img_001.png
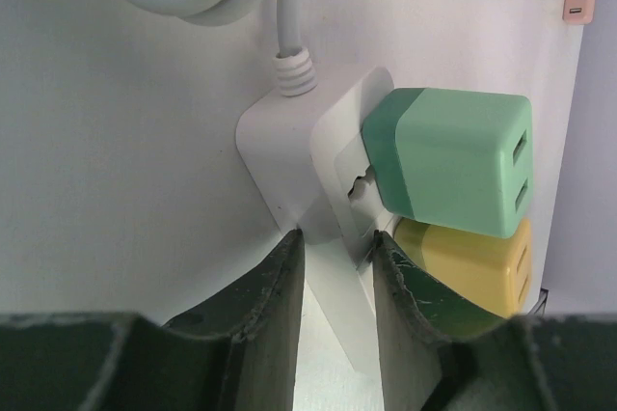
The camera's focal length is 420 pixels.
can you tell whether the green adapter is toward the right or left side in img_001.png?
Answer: right
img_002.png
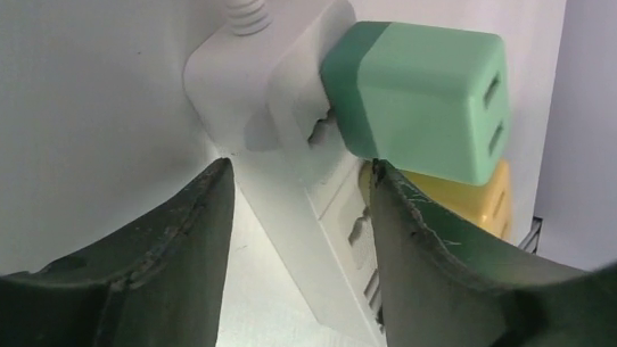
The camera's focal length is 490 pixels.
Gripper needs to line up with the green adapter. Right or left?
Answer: right
